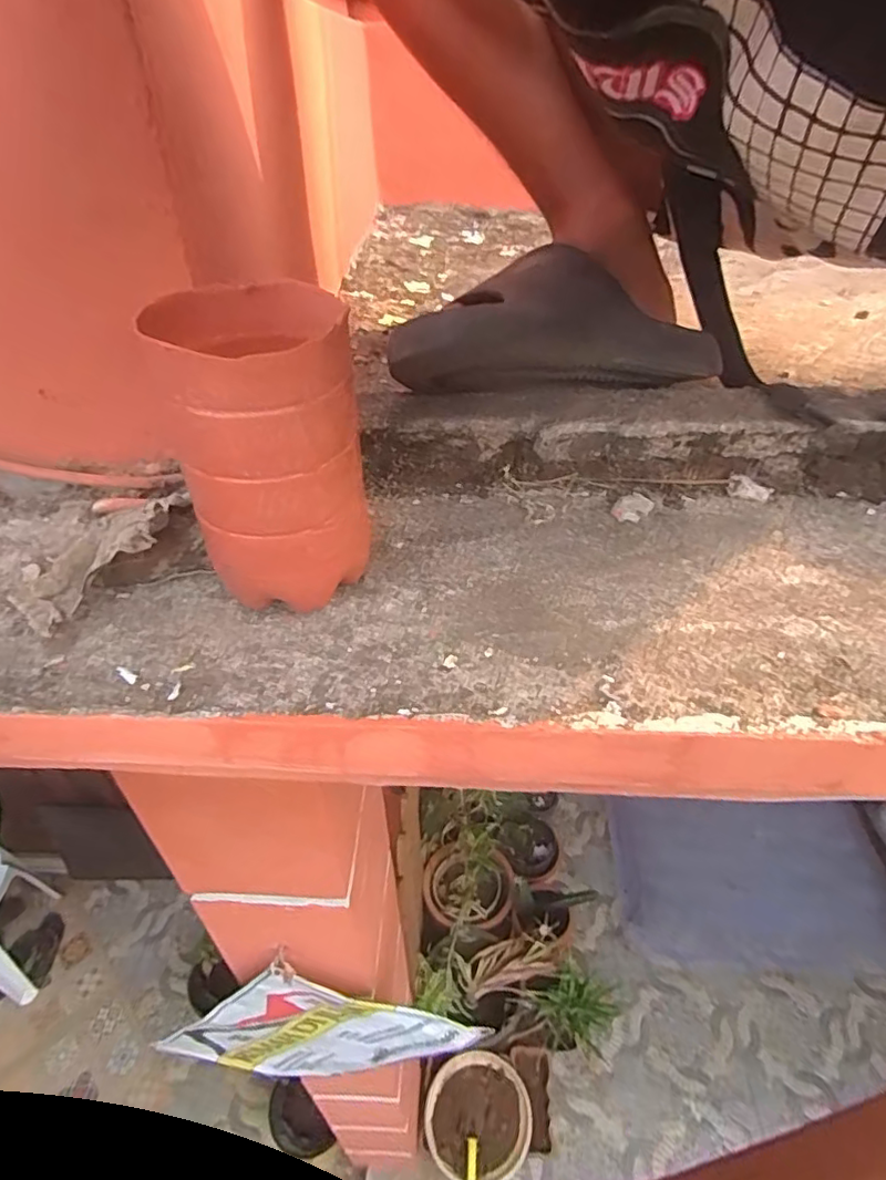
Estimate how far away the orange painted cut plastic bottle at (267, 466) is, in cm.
30.6
